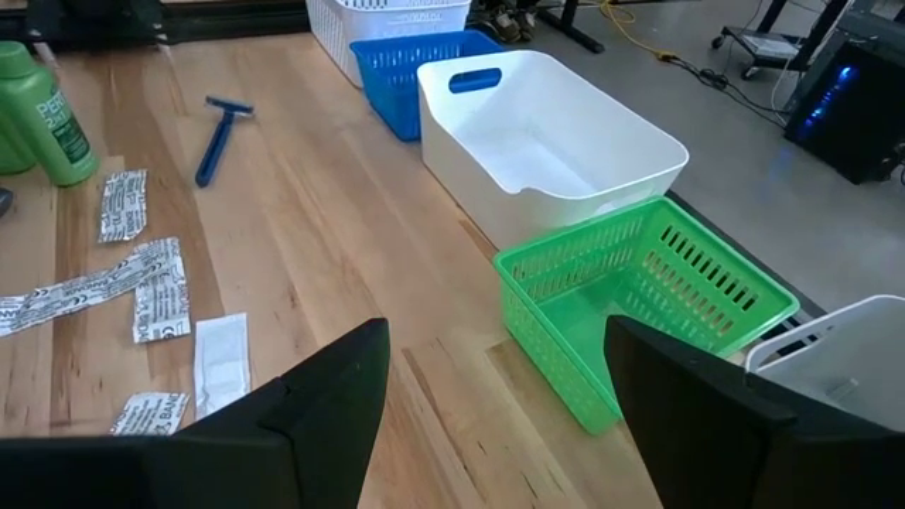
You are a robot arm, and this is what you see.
need to line the fingers up with the white bin at <545, 156>, which way, left or right?
right
need to line the fingers up with the green bottle cap at <17, 62>, which way, left or right?
left
Moving forward 30 cm along where it's aimed, does the hand stay short of the green bottle cap at <17, 62>? Answer yes or no.
no
How far is the white bin at <545, 156> beyond where the jaws currently end, along the gripper axis?
35.7 cm
